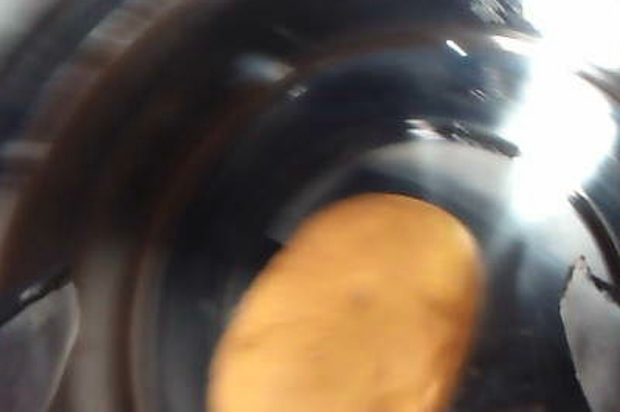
wrist-cam vertical offset from the gripper axis to the oval orange-brown potato located at column 349, row 353 (m) ... down 0.033
the oval orange-brown potato located at column 349, row 353 z distance from camera (m) ... 0.166
